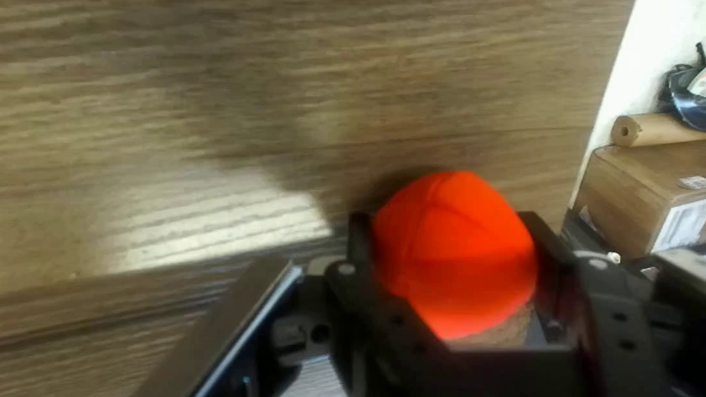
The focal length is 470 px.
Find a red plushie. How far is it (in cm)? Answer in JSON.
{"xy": [457, 254], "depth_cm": 13.3}
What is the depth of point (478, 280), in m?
0.133
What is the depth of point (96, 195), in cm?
13.2
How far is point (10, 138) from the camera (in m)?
0.117
